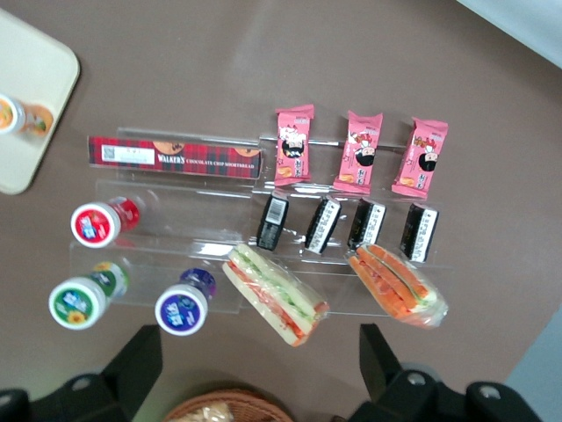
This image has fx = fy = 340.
Between the point at column 60, row 374 and the point at column 122, row 36, the greater distance from the camera belongs to the point at column 60, row 374.
The scene depth at the point at column 112, row 44 is 547 millimetres.
The point at column 212, row 227 sits 581 millimetres from the camera.
The segment joining the point at column 212, row 227 and the point at column 502, row 64 has a length of 560 millimetres.
Seen from the camera, the point at column 502, row 64 lies at a depth of 560 millimetres.
